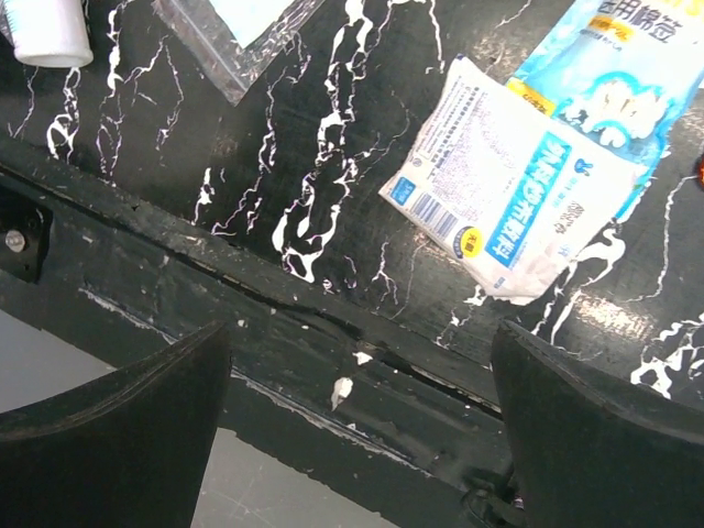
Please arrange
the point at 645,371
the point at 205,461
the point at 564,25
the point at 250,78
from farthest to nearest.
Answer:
1. the point at 250,78
2. the point at 645,371
3. the point at 564,25
4. the point at 205,461

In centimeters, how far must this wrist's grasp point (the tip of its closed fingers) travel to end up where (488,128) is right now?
15.2

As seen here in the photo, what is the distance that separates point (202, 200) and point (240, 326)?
9.7 centimetres

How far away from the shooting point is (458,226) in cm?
27.1

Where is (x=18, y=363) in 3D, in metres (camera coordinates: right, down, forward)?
(-0.313, 0.093, 0.451)

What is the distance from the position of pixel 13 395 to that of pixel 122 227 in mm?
227

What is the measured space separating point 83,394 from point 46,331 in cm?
40.9

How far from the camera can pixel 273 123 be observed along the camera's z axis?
318 millimetres

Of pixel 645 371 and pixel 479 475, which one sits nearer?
pixel 645 371

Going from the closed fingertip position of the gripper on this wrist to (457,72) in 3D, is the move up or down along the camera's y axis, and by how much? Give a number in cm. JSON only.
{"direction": "up", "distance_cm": 12.1}

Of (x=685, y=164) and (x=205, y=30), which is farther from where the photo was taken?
(x=205, y=30)

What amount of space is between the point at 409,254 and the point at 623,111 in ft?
0.47

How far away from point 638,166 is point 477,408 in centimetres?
18.1

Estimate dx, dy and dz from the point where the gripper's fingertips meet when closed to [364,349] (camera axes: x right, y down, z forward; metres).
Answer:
(0.007, 0.040, 0.188)

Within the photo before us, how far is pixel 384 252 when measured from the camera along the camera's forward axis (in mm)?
313

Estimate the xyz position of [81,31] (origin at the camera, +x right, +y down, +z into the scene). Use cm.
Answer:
(-18.5, -15.9, 33.0)

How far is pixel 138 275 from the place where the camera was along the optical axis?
38.6cm

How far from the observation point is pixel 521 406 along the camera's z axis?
0.12 m

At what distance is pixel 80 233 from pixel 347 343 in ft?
0.79

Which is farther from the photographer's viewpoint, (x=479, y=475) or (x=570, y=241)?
(x=479, y=475)

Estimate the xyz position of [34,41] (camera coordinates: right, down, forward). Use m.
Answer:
(-0.204, -0.144, 0.312)

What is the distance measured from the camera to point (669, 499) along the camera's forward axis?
60 mm

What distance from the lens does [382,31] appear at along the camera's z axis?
283 millimetres

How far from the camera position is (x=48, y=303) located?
1.377 feet

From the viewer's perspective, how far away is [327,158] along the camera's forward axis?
311mm

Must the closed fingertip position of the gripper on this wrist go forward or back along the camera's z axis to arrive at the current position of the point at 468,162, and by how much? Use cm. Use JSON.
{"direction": "forward", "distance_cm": 11.0}

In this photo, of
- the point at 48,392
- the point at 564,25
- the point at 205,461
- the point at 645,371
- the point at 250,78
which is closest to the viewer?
the point at 205,461
